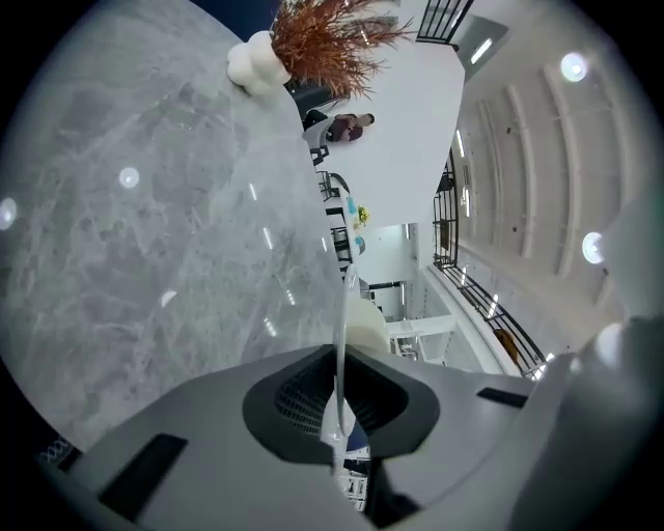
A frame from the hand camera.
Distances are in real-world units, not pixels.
The point at (457, 364) and the point at (278, 146) are 4.38 meters apart.
Comparing how far the point at (424, 330) and the point at (298, 246) are from the camera, the farther is the point at (424, 330).
Weighing the point at (451, 222) against the point at (278, 146) for camera distance, the nearer is the point at (278, 146).
The vector from the point at (298, 246) to the point at (468, 202) has a length of 8.16 meters.
The depth offset of the point at (430, 229) relative to the point at (457, 364) is 1.53 meters.
Straight-line distance, the point at (424, 330) to the point at (451, 222): 3.50 meters.
Seen from the camera, the point at (468, 202) lies at a depth of 5.27 meters.
